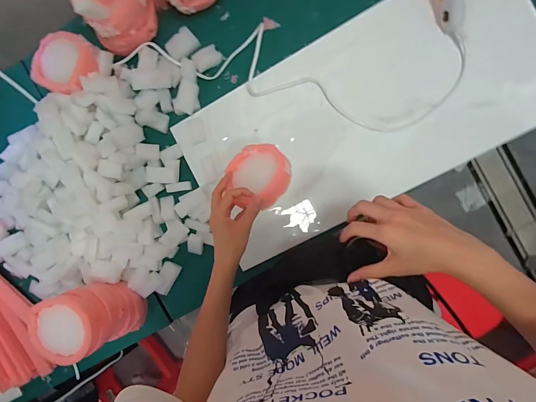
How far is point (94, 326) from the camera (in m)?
0.490
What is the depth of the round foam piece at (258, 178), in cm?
47.8
